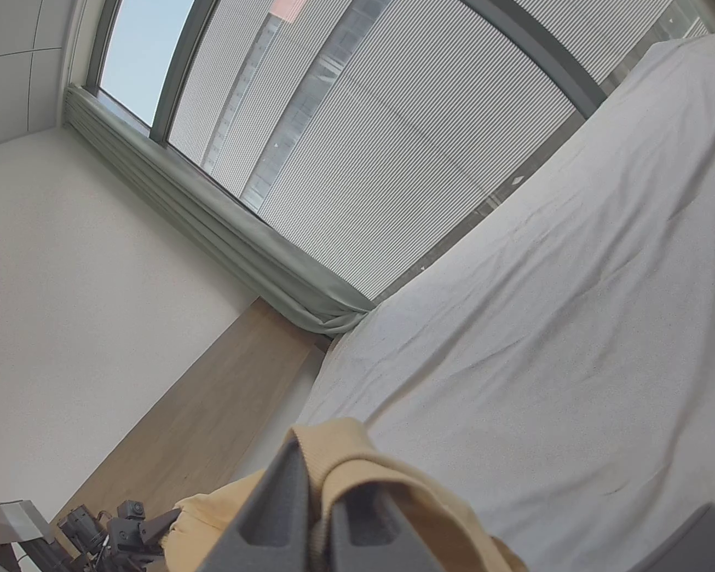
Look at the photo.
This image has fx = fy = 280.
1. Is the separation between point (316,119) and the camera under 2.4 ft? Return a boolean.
false
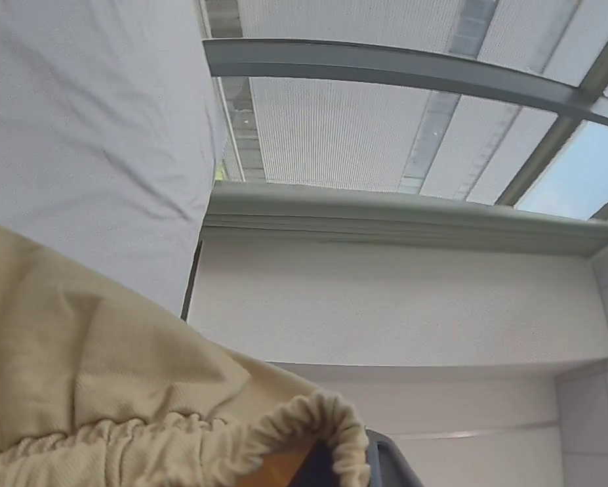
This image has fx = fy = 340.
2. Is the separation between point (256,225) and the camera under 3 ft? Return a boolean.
false
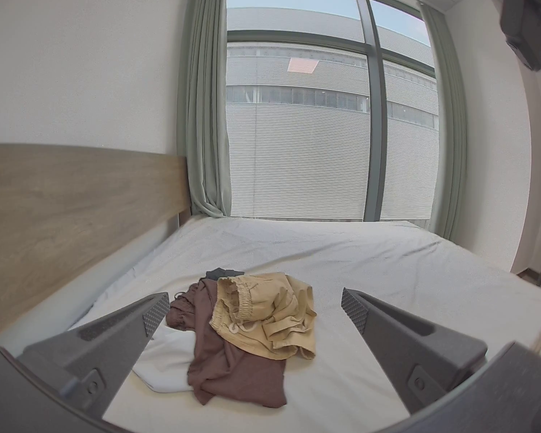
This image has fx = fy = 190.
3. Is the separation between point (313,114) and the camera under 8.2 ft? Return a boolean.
true
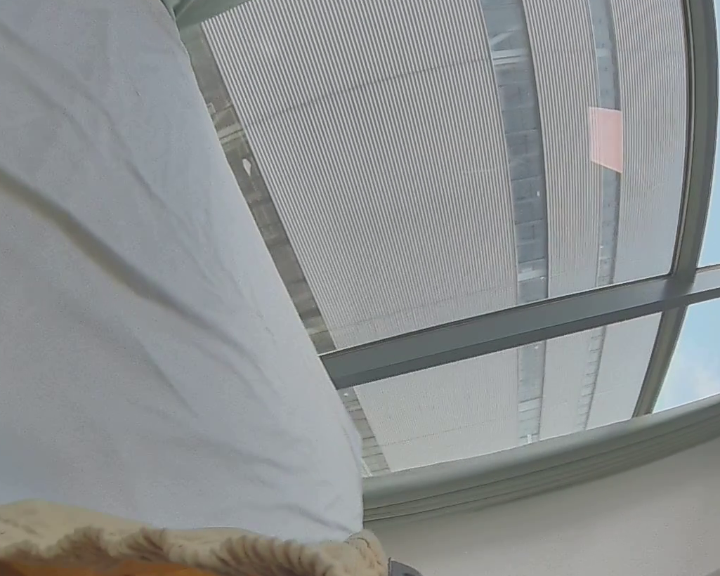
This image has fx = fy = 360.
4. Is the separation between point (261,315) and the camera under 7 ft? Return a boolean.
true
